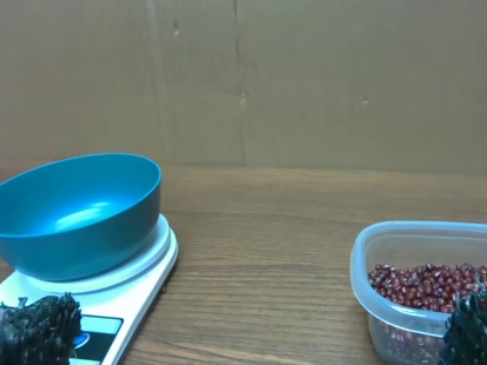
The sideways direction that takes the gripper toward the blue bowl located at column 68, row 231 is left.
Compared with the white scale located at column 116, row 296, the jaws are further to the right in the image.
The vertical direction in the picture that takes the white scale located at column 116, row 296 to the blue bowl located at column 68, row 231 is up.
